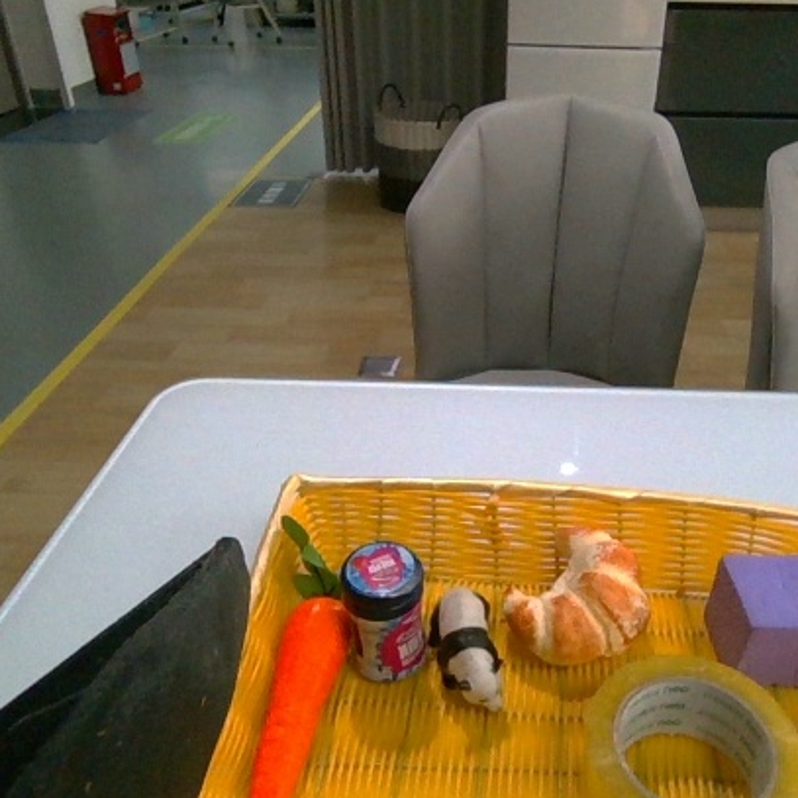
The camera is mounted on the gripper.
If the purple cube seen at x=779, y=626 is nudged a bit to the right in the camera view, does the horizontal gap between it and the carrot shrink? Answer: no
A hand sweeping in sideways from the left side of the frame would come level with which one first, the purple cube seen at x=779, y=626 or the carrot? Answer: the carrot
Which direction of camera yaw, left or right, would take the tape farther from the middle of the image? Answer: left
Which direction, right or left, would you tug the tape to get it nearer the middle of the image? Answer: left
